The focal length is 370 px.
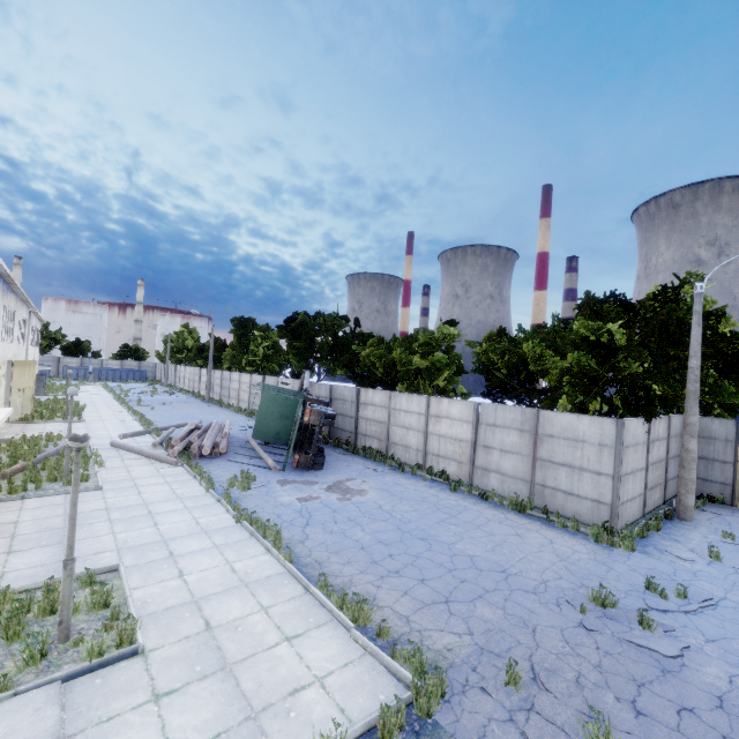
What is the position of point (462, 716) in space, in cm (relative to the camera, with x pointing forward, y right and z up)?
(518, 130, -486)

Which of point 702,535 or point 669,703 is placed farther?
point 702,535

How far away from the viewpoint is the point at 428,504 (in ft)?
45.0

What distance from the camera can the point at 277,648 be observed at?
620 centimetres

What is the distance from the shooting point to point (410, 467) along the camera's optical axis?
18625 mm

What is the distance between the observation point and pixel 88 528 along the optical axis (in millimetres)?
9969

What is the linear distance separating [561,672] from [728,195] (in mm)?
93336

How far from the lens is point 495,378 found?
778 inches

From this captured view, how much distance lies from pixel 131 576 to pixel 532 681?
314 inches

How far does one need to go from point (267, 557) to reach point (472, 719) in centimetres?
562

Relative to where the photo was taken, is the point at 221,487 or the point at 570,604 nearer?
the point at 570,604

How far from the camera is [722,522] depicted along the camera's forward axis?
13.9 meters

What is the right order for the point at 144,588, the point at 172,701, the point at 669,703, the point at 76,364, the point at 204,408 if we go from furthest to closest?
the point at 76,364, the point at 204,408, the point at 144,588, the point at 669,703, the point at 172,701

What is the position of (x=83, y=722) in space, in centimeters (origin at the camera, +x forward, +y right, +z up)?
(473, -366, -452)

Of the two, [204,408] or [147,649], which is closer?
[147,649]

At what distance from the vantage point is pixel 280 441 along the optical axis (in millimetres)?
21719

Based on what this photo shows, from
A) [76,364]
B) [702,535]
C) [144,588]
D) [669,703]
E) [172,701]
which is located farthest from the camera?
[76,364]

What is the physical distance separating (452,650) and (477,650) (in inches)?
17.9

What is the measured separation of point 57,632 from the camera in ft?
20.4

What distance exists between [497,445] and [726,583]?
7572 millimetres

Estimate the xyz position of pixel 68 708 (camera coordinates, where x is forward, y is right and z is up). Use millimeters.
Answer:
(4898, -3988, -4493)

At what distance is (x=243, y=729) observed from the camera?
479 centimetres

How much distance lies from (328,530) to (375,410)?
11.1m
